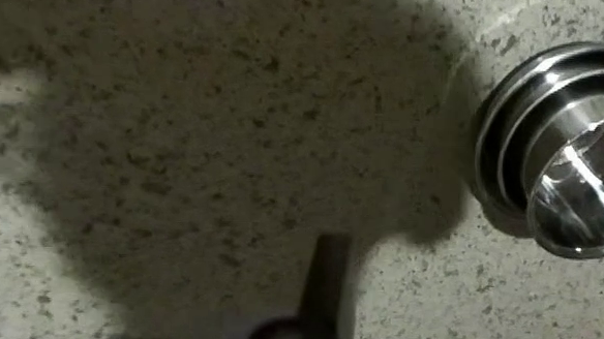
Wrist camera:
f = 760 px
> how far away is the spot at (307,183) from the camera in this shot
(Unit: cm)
About 46.8 cm.
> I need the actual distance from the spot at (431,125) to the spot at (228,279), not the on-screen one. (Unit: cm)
About 16.7 cm.
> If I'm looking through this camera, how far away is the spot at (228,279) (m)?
About 0.505 m.
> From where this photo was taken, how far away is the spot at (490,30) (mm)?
About 423 mm.
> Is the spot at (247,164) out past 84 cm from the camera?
No.
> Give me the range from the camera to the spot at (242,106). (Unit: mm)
About 428 mm.
